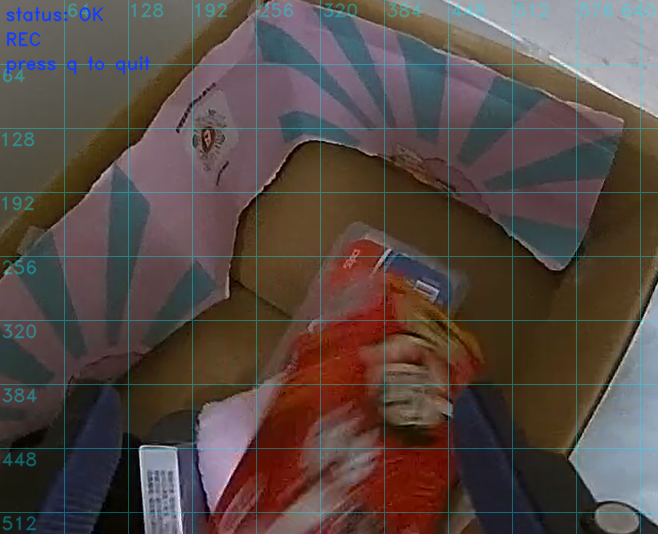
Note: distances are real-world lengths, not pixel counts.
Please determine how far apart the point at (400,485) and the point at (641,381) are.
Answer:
~4.7 in
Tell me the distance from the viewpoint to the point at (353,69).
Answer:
~8.5 in
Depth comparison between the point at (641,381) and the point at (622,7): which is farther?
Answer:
the point at (641,381)
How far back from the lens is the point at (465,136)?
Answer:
~8.6 in
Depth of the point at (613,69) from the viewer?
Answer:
~8.5 in
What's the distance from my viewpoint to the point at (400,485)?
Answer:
~6.7 in
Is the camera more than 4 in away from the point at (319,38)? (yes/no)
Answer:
yes
